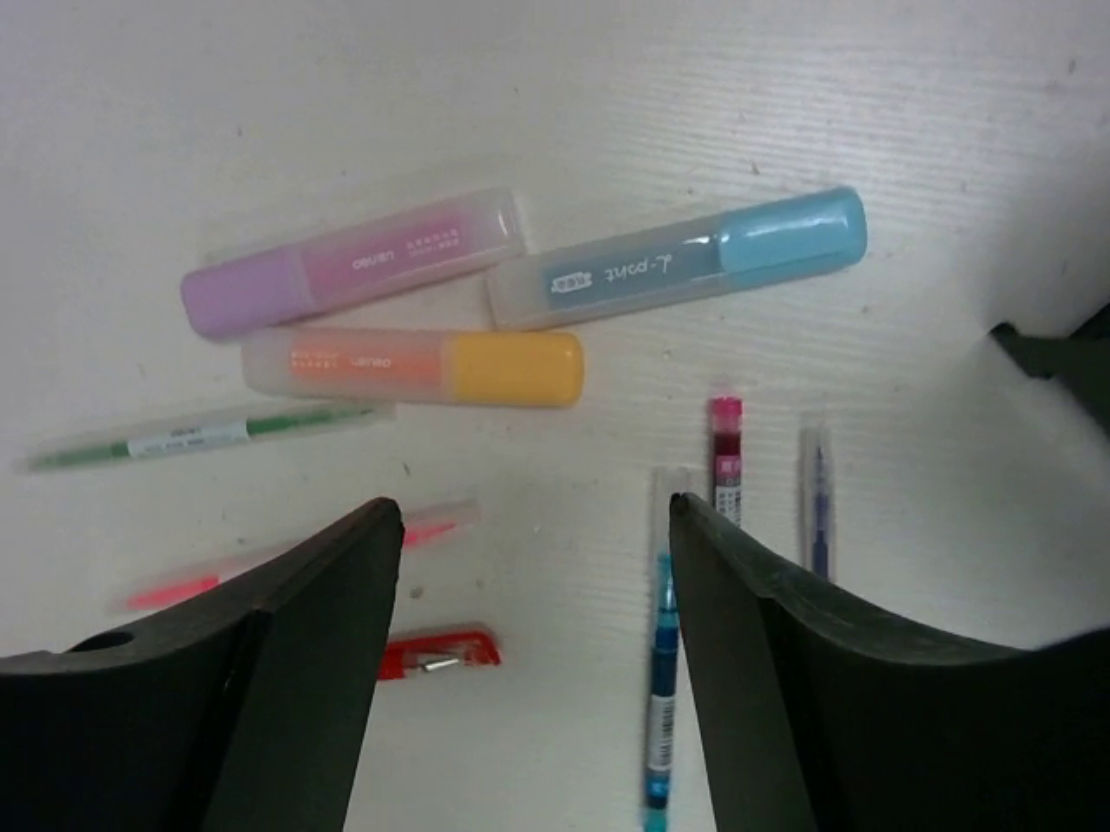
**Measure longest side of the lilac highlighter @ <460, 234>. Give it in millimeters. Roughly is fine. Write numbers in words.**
One hundred thirteen millimetres

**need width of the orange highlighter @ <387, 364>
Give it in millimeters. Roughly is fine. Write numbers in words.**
Twenty-three millimetres

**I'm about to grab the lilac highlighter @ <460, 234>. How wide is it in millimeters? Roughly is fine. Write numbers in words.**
Twenty-three millimetres

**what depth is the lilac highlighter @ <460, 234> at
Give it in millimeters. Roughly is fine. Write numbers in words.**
Two hundred twenty-one millimetres

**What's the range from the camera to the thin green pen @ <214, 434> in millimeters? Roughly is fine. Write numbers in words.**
Two hundred forty-seven millimetres

